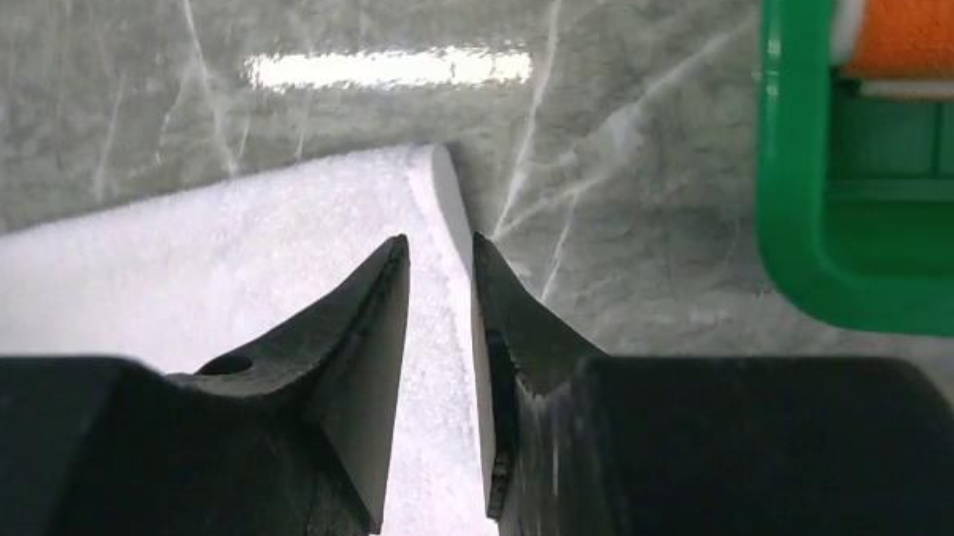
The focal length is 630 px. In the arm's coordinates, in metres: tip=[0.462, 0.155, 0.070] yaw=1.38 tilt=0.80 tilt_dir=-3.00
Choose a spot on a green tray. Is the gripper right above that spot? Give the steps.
Green tray: pixel (853, 170)
Going straight down, the gripper lands at: (501, 211)
Offset right in the picture ≈ 0.099 m
Offset up in the picture ≈ 0.017 m
Picture right, in the arm's axes = (cos(yaw), sin(yaw)) = (cos(1.38), sin(1.38)) = (0.190, 0.982)
Picture up, in the arm's axes = (-sin(yaw), cos(yaw)) = (-0.982, 0.190)
Move = offset right × picture right + offset up × picture up = 0.099 × (0.190, 0.982) + 0.017 × (-0.982, 0.190) = (0.002, 0.100) m
New position = tip + move = (0.462, 0.155) + (0.002, 0.100) = (0.464, 0.255) m
Length of the move = √(0.002² + 0.100²) = 0.100 m
Lined up (within 0.02 m)? 0.100 ≥ 0.02, so no
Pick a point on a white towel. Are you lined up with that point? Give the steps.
White towel: pixel (170, 281)
Going straight down, the gripper lands at: (501, 211)
Offset right in the picture ≈ -0.134 m
Offset up in the picture ≈ -0.035 m
Picture right, in the arm's axes = (cos(yaw), sin(yaw)) = (cos(1.38), sin(1.38)) = (0.190, 0.982)
Picture up, in the arm's axes = (-sin(yaw), cos(yaw)) = (-0.982, 0.190)
Move = offset right × picture right + offset up × picture up = -0.134 × (0.190, 0.982) + (-0.035) × (-0.982, 0.190) = (0.009, -0.138) m
New position = tip + move = (0.462, 0.155) + (0.009, -0.138) = (0.471, 0.017) m
Length of the move = √(0.009² + (-0.138)²) = 0.138 m
Lined up (within 0.02 m)? 0.138 ≥ 0.02, so no
